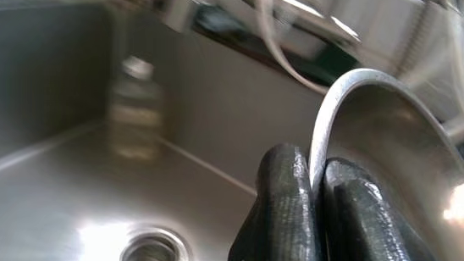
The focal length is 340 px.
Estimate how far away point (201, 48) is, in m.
0.508
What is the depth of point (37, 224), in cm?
43.9
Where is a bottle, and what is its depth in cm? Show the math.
Position in the image: (135, 101)
Edges: (110, 108), (161, 108)
Size in the image = 161 − 110 = 51 px
True size ≈ 7.9 cm
Depth = focal length × true size / size in the image = 340 × 7.9 / 51 = 52.7 cm
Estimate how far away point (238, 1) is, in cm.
50.2
